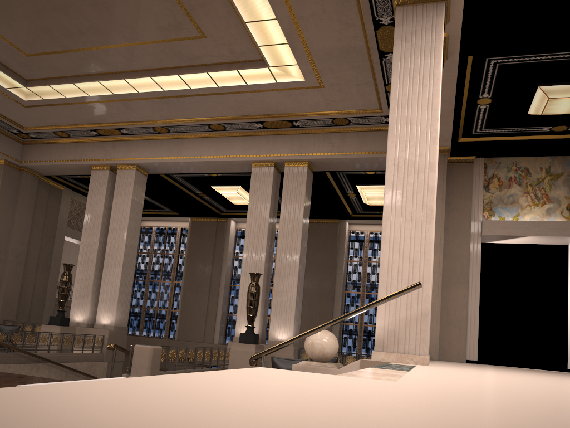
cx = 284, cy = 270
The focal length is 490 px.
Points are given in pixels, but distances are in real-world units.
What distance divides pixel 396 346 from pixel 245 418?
5797 mm

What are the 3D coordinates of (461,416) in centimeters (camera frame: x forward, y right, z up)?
(138, 49, -41)

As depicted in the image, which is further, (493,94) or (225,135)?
(225,135)

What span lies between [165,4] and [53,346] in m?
8.84

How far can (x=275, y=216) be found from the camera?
49.0 feet

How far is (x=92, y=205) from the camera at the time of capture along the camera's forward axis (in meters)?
16.3

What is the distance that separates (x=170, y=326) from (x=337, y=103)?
14.0m

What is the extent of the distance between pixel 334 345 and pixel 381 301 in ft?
4.31

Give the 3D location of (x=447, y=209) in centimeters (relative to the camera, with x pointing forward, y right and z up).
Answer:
(1297, 429, 160)

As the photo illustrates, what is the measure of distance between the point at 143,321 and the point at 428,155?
19.1 m

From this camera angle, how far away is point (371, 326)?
20.3 m

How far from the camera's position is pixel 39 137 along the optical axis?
1681cm

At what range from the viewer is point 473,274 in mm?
12560

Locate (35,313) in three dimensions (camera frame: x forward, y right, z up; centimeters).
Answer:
(1835, -932, -161)

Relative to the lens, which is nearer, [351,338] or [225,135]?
[225,135]

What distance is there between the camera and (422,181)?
6.80 metres

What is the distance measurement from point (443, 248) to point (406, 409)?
12.1 metres

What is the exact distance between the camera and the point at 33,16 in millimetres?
10444

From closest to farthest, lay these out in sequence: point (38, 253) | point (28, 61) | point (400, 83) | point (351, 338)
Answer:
1. point (400, 83)
2. point (28, 61)
3. point (38, 253)
4. point (351, 338)

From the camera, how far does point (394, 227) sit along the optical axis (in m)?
6.82

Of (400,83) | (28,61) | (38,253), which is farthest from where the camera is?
(38,253)

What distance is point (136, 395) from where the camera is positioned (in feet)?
3.94
